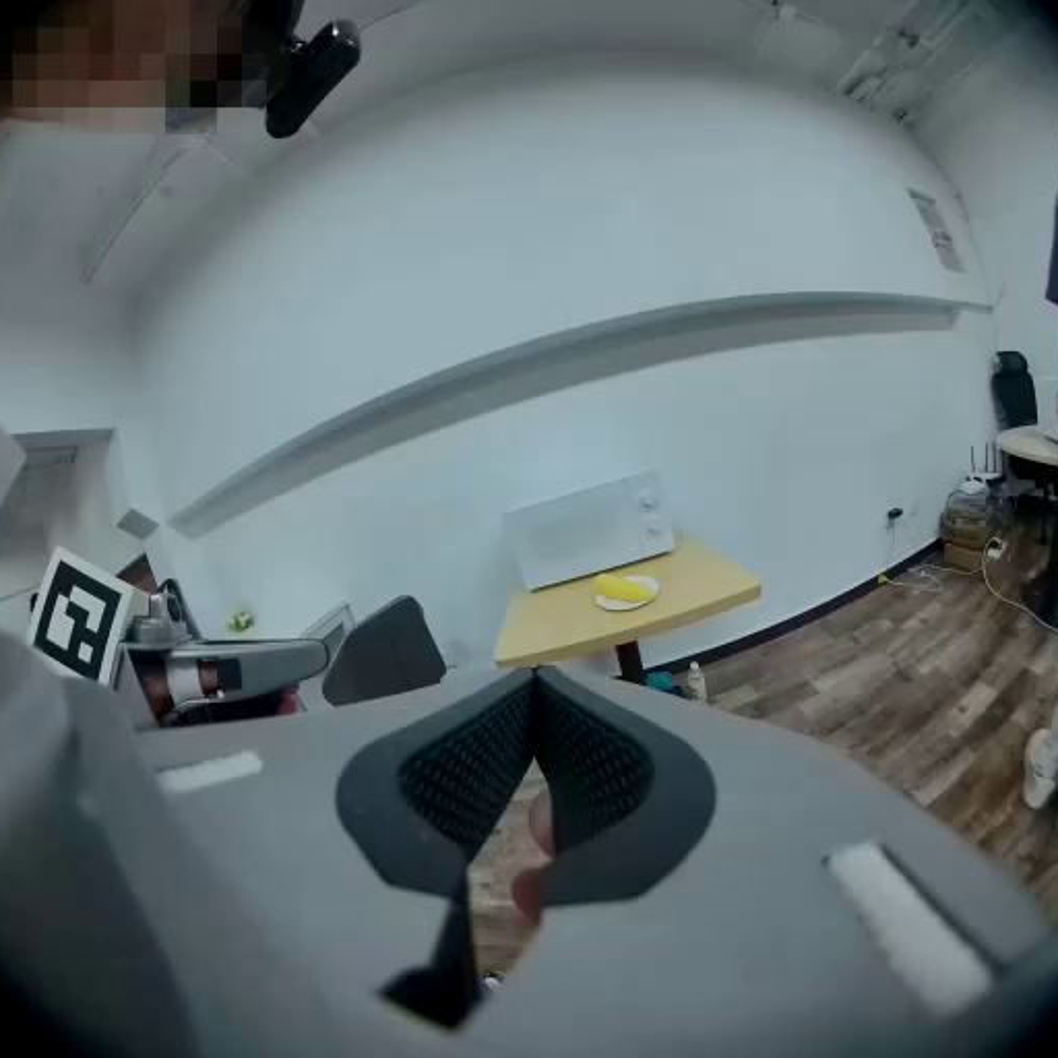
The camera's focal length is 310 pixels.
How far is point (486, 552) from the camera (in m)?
1.25
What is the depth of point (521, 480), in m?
1.19
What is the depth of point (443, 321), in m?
0.94
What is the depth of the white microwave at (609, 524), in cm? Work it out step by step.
True size: about 44.8 cm
Edges: (515, 552), (666, 508)
Size in pixels = sqrt((666 - 515)^2 + (552 - 508)^2) = 157 px
Distance = focal length * true size / size in pixels = 310 * 44.8 / 157 = 88.5 cm
